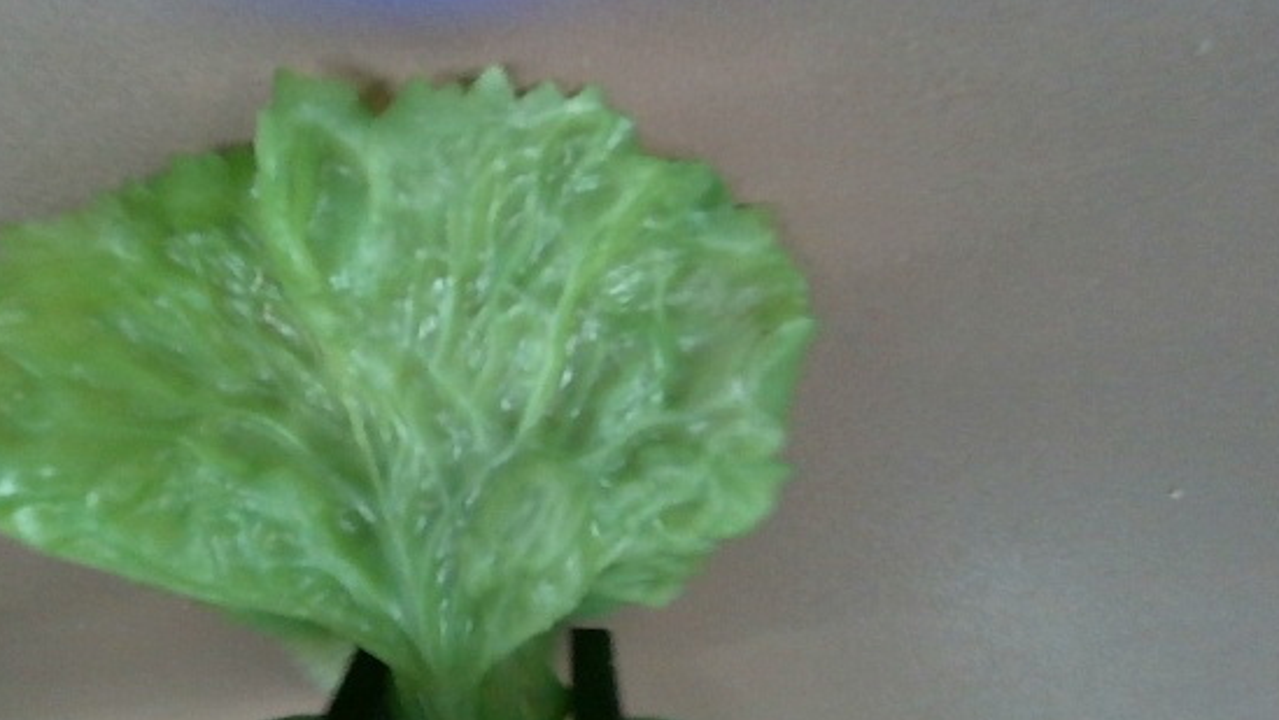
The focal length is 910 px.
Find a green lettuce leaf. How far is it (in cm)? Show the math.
Pixel: (385, 399)
Opposite edges: (131, 186), (675, 590)
Size in pixels = √((675 - 131)² + (590 - 186)²) = 678 px
True size ≈ 9.6 cm
Depth = focal length · true size / size in pixels = 910 · 9.6 / 678 = 12.9 cm
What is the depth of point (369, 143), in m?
0.109
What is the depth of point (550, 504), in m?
0.123
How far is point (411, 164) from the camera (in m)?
0.110
